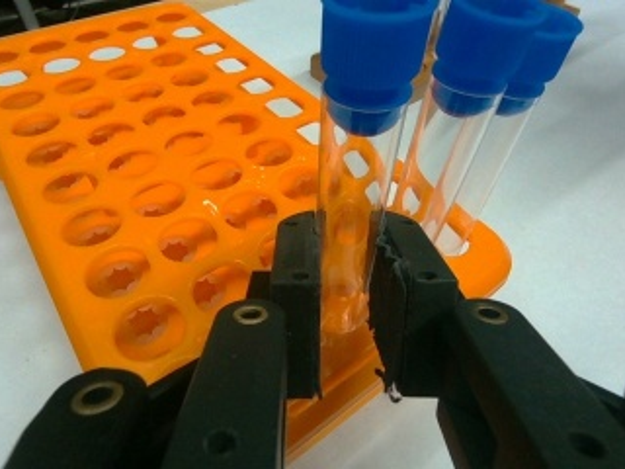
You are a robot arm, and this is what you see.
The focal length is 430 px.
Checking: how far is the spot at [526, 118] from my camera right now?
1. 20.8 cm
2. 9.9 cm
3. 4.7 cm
2
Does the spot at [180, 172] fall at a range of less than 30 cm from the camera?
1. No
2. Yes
2
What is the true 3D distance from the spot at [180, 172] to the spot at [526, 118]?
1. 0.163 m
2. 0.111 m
2
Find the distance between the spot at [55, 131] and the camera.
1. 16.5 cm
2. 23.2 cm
1
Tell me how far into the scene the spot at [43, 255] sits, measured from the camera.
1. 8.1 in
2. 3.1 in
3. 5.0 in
3
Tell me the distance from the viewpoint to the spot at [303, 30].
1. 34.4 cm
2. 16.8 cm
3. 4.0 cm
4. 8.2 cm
1
